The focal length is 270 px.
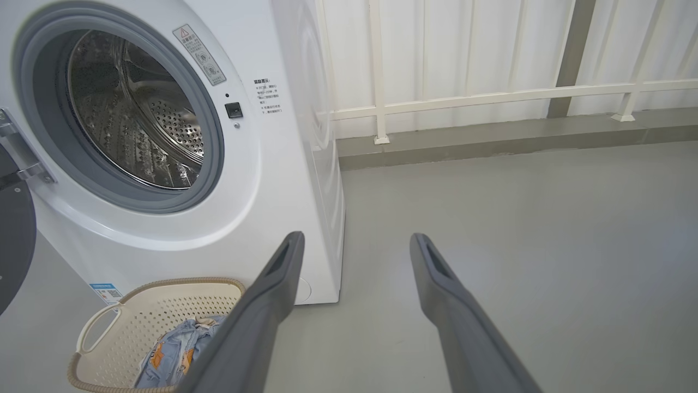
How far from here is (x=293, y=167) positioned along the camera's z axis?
0.418 meters

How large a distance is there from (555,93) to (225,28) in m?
1.316

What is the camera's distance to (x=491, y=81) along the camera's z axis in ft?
3.767

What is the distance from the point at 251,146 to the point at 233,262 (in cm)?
24.9

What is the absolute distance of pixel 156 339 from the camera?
560 millimetres

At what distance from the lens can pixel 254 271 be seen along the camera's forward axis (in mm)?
542

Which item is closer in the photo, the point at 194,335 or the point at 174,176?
the point at 194,335

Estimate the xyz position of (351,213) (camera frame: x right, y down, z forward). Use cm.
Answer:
(1.1, 5.9, 93.3)

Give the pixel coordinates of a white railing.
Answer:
(490,96)

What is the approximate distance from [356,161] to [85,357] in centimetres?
99.3

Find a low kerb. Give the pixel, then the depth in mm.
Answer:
(490, 144), 1139 mm

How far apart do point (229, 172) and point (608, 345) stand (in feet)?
2.412

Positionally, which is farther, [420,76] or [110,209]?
[420,76]

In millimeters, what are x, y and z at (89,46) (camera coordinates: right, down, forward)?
(-459, -265, 446)

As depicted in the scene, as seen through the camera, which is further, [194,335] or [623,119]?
[623,119]

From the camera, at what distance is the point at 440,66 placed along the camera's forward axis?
1.123 m

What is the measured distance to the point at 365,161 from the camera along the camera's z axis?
3.882 feet

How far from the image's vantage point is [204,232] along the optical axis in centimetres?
51.2

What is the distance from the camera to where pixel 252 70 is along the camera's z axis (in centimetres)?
34.5
